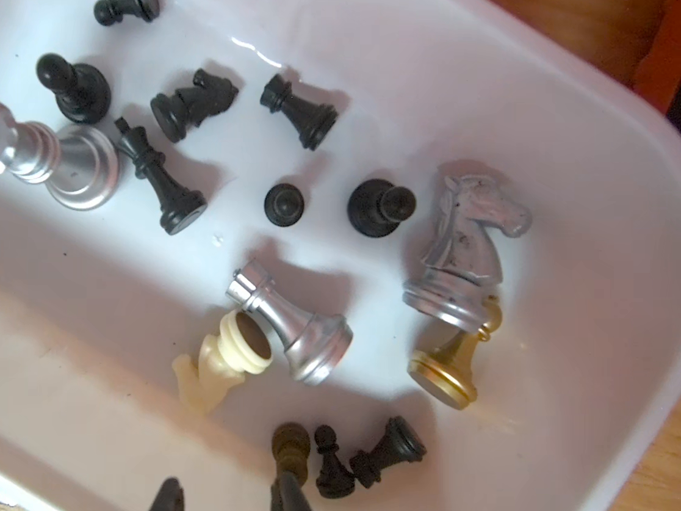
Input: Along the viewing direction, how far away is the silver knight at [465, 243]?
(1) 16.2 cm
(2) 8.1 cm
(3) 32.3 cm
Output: (1)
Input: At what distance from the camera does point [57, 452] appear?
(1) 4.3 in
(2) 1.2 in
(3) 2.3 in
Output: (1)
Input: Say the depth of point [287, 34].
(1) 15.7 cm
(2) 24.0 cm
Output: (1)
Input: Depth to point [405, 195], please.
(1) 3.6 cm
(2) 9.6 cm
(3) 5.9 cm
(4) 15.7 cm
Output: (4)
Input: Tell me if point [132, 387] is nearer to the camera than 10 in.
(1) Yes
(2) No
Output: (1)
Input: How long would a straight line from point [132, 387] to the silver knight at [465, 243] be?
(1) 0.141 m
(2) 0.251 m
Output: (1)
